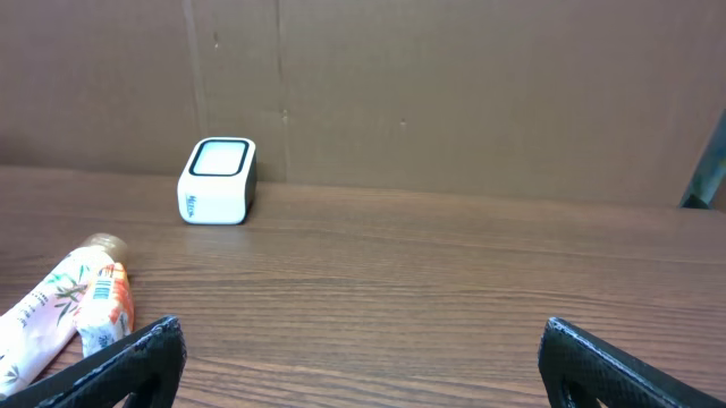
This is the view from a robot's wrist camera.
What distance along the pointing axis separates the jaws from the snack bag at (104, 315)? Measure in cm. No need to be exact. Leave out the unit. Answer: 15
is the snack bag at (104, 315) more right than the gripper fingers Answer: nope
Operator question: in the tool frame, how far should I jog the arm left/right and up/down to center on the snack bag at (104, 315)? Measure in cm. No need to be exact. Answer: 20 left / 12 down
